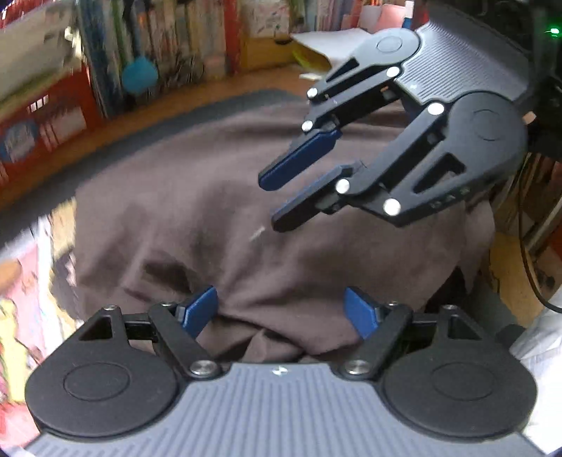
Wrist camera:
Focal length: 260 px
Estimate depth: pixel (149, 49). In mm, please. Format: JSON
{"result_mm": 415}
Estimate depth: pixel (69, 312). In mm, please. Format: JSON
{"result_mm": 152}
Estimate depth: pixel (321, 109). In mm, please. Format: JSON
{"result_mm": 146}
